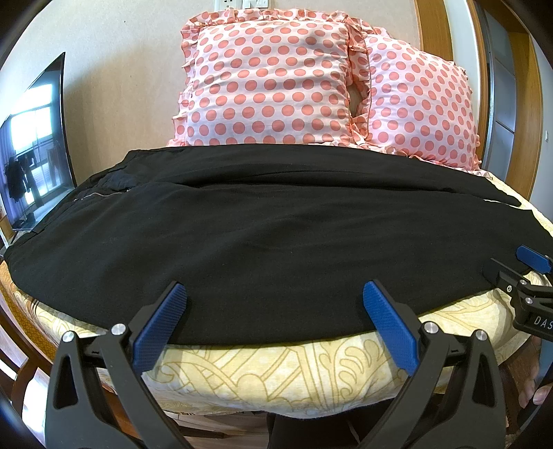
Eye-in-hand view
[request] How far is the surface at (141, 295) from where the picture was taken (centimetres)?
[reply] 10.2 centimetres
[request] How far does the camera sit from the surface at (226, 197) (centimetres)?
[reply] 20.7 centimetres
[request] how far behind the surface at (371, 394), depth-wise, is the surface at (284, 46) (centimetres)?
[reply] 31.6 centimetres
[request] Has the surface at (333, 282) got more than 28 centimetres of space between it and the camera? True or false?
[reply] false
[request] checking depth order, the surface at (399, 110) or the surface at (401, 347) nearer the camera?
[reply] the surface at (401, 347)
